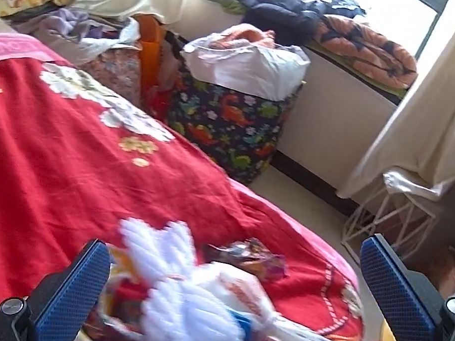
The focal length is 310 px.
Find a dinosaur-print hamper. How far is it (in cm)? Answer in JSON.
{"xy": [235, 127], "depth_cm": 119.5}
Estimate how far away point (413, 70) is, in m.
1.23
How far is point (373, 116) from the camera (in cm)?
136.1
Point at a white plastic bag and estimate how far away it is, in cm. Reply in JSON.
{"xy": [252, 69], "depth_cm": 108.8}
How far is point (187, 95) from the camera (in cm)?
123.2
